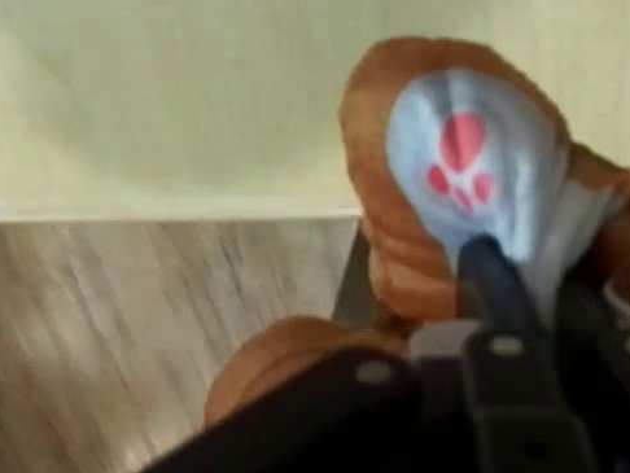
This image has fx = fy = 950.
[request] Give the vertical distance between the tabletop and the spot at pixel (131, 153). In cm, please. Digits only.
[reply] 0.0
